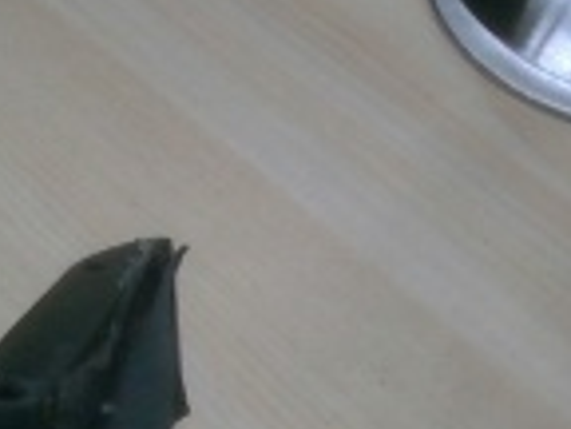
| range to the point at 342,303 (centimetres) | 19.5 |
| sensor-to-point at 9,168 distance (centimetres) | 24.0 |
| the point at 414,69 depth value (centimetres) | 23.1 |
